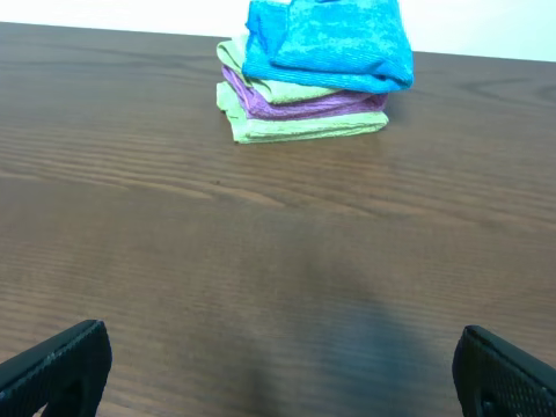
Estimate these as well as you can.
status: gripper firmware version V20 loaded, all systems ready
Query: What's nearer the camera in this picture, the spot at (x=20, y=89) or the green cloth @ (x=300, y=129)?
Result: the green cloth @ (x=300, y=129)
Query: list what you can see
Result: folded blue, purple and green cloths, two black gripper fingers, a wooden surface
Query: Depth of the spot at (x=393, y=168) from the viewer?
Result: 352 millimetres
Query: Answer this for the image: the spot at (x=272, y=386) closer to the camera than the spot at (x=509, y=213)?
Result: yes
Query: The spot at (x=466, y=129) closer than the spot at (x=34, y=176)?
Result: no
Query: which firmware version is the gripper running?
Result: the gripper is running firmware version V20.
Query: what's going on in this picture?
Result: a stack of colorful folded cloths sits near the far edge of a brown wooden surface, with the gripper's black fingers showing at the bottom corners.
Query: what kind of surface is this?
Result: a dark brown wooden tabletop
